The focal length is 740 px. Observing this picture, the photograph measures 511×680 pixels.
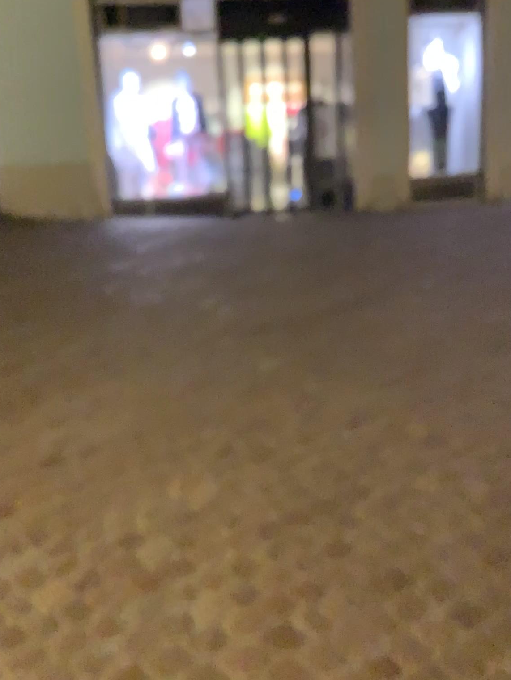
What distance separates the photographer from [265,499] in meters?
2.49

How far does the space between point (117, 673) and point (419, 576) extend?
88 centimetres

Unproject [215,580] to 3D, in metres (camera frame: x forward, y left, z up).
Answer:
(2.08, 0.12, -0.68)

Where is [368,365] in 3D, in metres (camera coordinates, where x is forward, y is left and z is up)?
(3.63, -0.56, -0.13)

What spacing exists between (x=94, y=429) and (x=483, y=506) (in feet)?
5.03

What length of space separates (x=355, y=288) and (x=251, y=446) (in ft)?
7.51

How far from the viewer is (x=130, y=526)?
234cm

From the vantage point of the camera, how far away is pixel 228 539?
2270 millimetres

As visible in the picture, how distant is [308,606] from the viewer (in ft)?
6.49

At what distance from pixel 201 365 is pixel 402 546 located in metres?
1.66

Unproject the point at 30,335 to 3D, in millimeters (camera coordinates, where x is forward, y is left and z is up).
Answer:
(4104, 1260, 25)

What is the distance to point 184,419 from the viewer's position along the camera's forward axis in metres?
3.08

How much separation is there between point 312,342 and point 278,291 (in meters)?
0.98

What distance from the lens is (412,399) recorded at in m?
3.26

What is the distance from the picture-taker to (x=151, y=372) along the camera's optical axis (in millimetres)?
3572

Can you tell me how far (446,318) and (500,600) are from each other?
2475mm

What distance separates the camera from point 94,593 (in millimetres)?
2027

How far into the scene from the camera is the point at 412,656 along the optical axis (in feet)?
5.92
